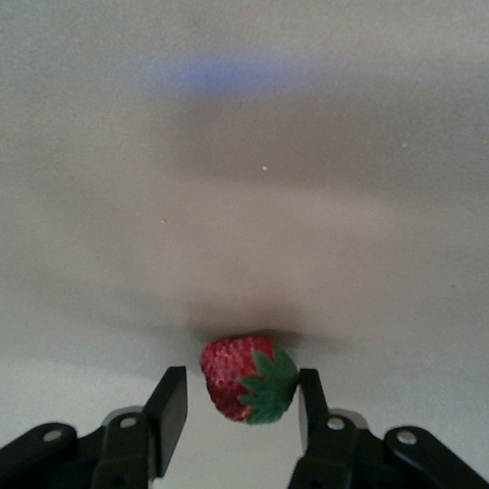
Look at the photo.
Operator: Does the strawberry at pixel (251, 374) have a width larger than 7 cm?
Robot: no
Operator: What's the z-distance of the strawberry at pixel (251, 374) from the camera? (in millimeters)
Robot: 137
